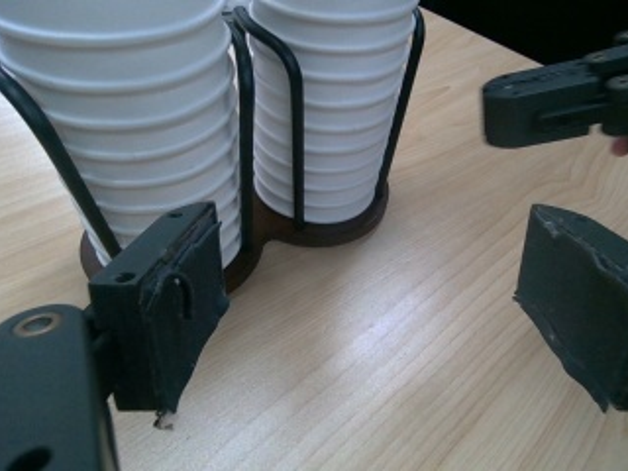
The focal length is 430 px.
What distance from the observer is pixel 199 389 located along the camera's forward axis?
21.8cm

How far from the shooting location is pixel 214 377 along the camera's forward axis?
22.3 centimetres

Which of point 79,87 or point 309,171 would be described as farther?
point 309,171

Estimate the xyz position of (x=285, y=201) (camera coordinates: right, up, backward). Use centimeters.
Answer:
(-1.7, 2.2, -27.3)

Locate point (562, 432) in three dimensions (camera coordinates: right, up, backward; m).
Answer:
(0.129, -0.103, -0.211)

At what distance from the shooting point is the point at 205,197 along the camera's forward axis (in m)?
0.209

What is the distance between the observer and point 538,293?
97 mm

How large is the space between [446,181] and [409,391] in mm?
182

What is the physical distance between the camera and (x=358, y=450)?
0.202 metres

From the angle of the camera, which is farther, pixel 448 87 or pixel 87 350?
pixel 448 87

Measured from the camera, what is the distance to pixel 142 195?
0.634 ft

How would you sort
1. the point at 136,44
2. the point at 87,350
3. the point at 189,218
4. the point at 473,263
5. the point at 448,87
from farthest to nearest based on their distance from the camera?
the point at 448,87, the point at 473,263, the point at 136,44, the point at 189,218, the point at 87,350

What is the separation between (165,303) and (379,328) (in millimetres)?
184

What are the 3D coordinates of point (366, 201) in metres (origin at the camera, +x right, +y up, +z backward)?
(0.035, 0.023, -0.285)

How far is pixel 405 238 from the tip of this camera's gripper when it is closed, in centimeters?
19.1

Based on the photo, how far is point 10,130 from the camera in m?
0.348

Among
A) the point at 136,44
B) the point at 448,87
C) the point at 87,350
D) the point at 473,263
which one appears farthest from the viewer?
the point at 448,87

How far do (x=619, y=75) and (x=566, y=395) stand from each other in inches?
6.56

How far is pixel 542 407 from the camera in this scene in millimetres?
219

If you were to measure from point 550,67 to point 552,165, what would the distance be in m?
0.231

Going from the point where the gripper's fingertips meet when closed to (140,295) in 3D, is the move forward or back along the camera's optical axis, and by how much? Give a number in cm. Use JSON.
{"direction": "back", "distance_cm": 3.7}

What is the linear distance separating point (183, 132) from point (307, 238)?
0.390 ft

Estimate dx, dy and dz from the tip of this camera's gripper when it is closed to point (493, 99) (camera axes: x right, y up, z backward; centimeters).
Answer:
(5.1, 5.5, -4.9)

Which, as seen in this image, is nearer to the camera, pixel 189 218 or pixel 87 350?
pixel 87 350

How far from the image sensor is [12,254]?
268 millimetres

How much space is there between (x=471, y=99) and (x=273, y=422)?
370 mm

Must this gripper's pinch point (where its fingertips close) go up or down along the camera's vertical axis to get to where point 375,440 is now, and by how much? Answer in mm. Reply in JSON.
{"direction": "down", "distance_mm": 98}
